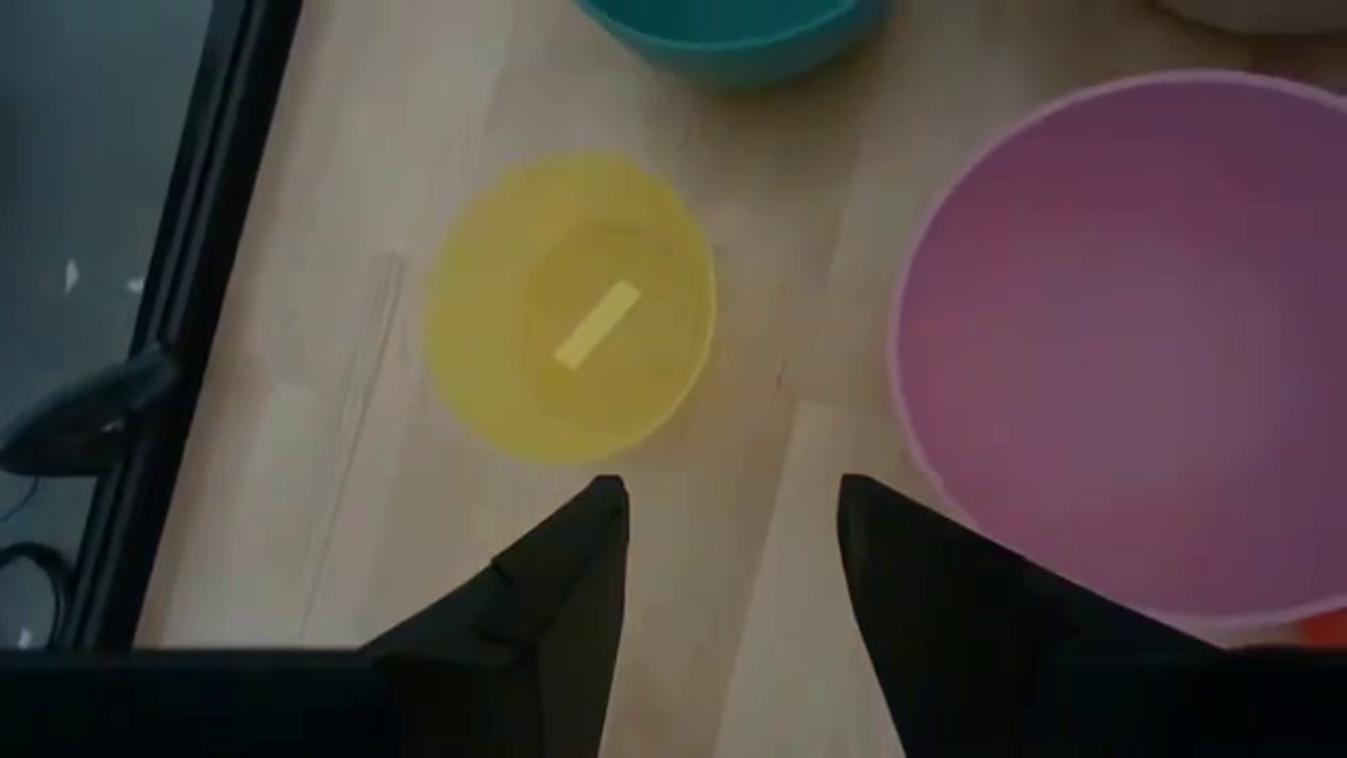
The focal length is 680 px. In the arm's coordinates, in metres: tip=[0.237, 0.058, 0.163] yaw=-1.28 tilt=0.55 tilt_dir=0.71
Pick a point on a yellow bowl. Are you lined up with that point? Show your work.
Yellow bowl: at (573, 333)
Going straight down, the gripper lands at: (809, 494)
Error right in the picture ≈ -0.100 m
Error up in the picture ≈ 0.071 m
Picture right, in the arm's axes = (cos(yaw), sin(yaw)) = (cos(-1.28), sin(-1.28)) = (0.287, -0.958)
Picture up, in the arm's axes = (-sin(yaw), cos(yaw)) = (0.958, 0.287)
Move = error right × picture right + error up × picture up = -0.100 × (0.287, -0.958) + 0.071 × (0.958, 0.287) = (0.039, 0.116) m
New position = tip + move = (0.237, 0.058) + (0.039, 0.116) = (0.276, 0.174) m
Length of the move = √(0.039² + 0.116²) = 0.122 m
Lined up (within 0.02 m)? 0.122 ≥ 0.02, so no
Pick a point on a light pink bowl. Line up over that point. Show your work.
Light pink bowl: at (1114, 335)
Going straight down, the gripper lands at: (809, 494)
Error right in the picture ≈ 0.115 m
Error up in the picture ≈ 0.060 m
Picture right, in the arm's axes = (cos(yaw), sin(yaw)) = (cos(-1.28), sin(-1.28)) = (0.287, -0.958)
Picture up, in the arm's axes = (-sin(yaw), cos(yaw)) = (0.958, 0.287)
Move = error right × picture right + error up × picture up = 0.115 × (0.287, -0.958) + 0.060 × (0.958, 0.287) = (0.090, -0.093) m
New position = tip + move = (0.237, 0.058) + (0.090, -0.093) = (0.327, -0.035) m
Length of the move = √(0.090² + (-0.093)²) = 0.129 m
Lined up before the move (within 0.02 m)? 0.129 ≥ 0.02, so no
